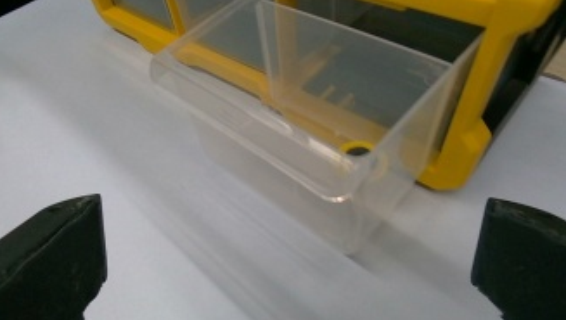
1. Camera-to-surface at x=234, y=203 range? Roughly is fine.
Around 0.24 meters
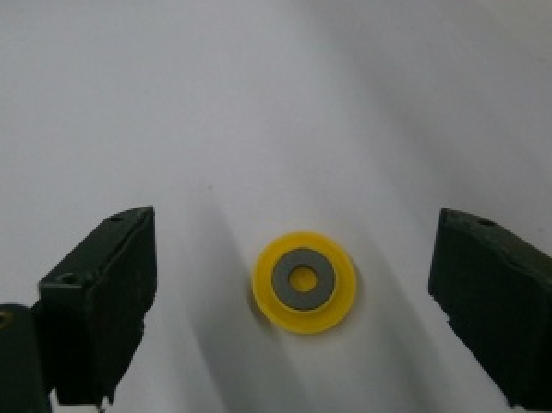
2. Camera-to-surface at x=528, y=349 range? Roughly is fine.
Around 0.07 meters
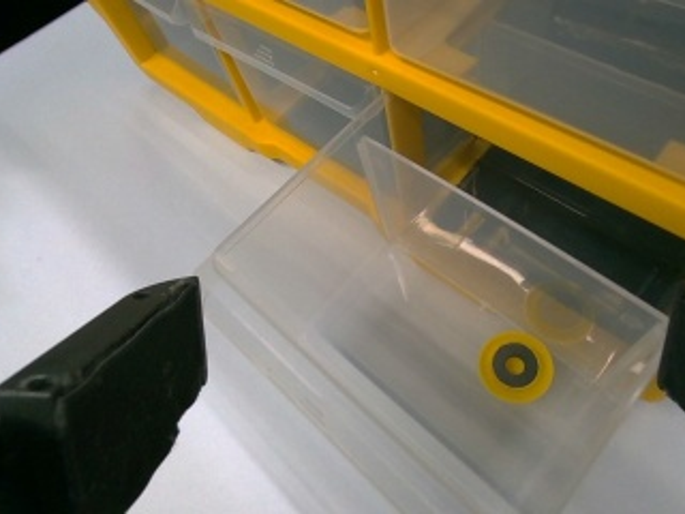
3. Camera-to-surface at x=95, y=39 range? Roughly is fine.
Around 0.42 meters
